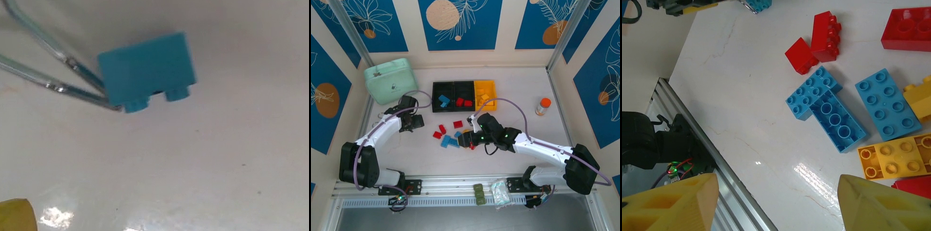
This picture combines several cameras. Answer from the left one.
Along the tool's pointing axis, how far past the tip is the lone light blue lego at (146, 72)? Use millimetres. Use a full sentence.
For the fingertips to be even with the lone light blue lego at (146, 72), the arm must advance 48 mm.
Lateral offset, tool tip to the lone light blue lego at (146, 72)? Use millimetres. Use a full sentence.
The side offset from the fingertips to the lone light blue lego at (146, 72) works out to 9 mm left.
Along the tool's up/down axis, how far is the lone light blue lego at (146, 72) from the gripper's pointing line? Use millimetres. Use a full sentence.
According to the wrist camera, the lone light blue lego at (146, 72) sits relative to the claw's center line at 19 mm up.
